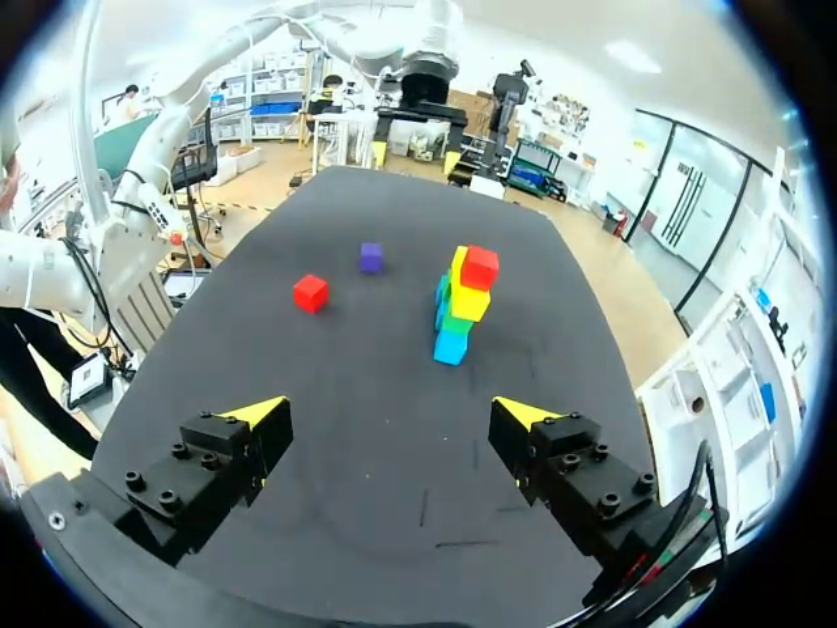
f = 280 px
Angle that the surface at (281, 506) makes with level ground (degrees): 0 degrees
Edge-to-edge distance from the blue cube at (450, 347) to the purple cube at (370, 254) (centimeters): 14 cm
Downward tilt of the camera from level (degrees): 45 degrees
